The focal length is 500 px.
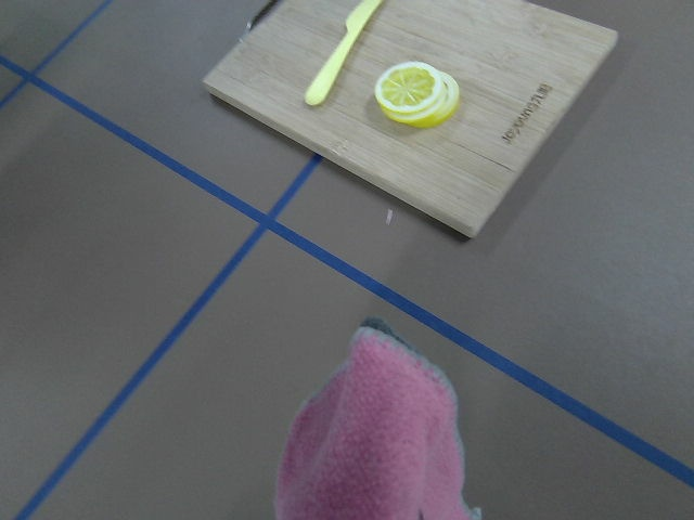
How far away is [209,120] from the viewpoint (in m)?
0.518

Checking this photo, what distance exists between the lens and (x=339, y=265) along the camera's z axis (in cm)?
42.3

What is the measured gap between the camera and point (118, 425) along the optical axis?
0.404 m

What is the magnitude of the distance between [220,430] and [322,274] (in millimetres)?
146

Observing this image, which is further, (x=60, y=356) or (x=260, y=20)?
(x=260, y=20)

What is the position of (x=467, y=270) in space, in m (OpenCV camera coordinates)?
(0.095, 0.009, 0.400)

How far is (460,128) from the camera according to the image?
0.439 metres

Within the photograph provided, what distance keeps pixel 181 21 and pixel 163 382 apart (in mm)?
427

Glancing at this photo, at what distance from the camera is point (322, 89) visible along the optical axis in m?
0.479

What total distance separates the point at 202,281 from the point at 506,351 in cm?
26.1

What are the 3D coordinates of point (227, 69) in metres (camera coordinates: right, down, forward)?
(-0.127, -0.198, 0.526)

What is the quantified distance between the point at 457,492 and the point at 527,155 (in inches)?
12.59

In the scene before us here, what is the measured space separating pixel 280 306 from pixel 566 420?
231 millimetres

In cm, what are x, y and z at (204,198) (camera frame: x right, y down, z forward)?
(-13.7, -5.7, 47.9)

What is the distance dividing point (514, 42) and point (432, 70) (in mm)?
90

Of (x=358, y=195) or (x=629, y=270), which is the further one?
(x=358, y=195)

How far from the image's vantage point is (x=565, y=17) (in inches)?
18.40

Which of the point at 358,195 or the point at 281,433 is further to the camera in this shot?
the point at 358,195

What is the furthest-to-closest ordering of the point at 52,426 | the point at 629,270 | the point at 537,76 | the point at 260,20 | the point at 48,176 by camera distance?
the point at 260,20 > the point at 48,176 > the point at 537,76 > the point at 52,426 > the point at 629,270

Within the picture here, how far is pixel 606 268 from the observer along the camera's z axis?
0.379 meters

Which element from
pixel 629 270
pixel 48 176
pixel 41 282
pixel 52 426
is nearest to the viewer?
pixel 629 270

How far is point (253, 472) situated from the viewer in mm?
368

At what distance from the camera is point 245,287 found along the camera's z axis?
0.432 m
